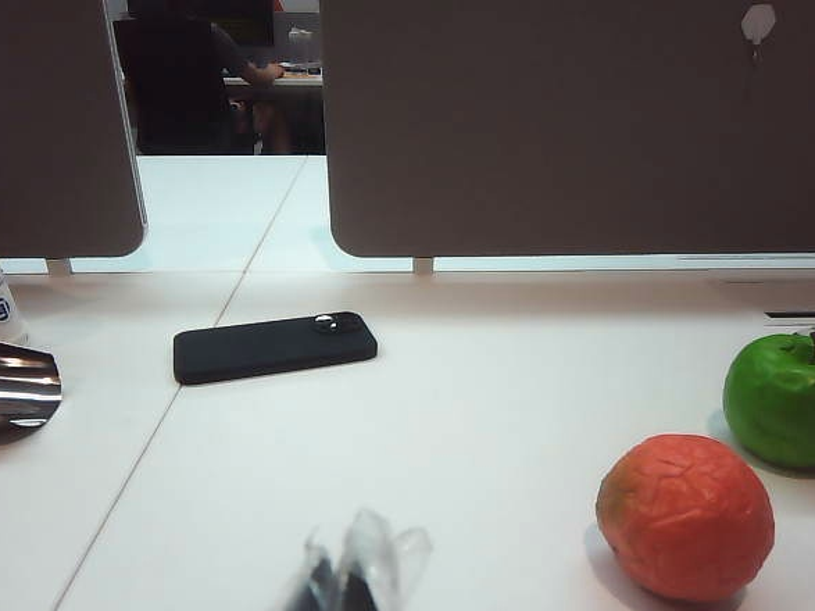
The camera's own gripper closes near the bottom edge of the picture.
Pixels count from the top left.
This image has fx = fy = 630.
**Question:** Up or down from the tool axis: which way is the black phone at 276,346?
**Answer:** Down.

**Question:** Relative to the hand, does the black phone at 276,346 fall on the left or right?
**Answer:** Left.

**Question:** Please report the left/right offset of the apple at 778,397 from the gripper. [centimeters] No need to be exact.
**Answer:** Right by 23 centimeters.

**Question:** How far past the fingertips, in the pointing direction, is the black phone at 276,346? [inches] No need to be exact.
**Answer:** 15 inches.

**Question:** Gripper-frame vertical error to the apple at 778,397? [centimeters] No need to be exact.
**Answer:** Down by 13 centimeters.

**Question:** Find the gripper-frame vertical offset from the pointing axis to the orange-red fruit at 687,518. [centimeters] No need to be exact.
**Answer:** Down by 12 centimeters.

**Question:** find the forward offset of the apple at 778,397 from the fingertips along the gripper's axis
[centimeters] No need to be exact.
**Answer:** 24 centimeters.

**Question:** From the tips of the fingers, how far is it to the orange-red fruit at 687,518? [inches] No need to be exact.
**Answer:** 9 inches.

